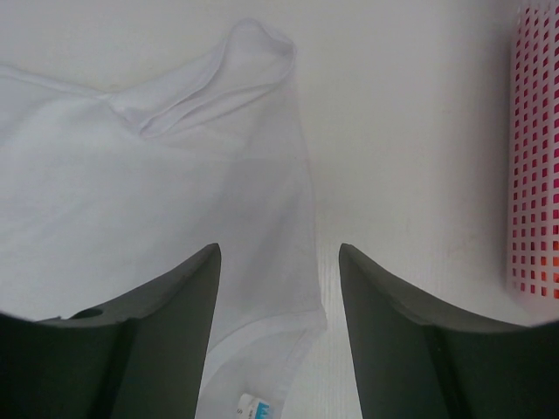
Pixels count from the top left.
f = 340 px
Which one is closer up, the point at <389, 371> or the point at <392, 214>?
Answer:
point at <389, 371>
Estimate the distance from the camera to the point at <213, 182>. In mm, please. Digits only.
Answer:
295
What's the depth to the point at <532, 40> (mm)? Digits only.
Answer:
280
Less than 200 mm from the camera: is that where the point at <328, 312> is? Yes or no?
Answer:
no
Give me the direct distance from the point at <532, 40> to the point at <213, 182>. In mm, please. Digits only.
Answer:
291
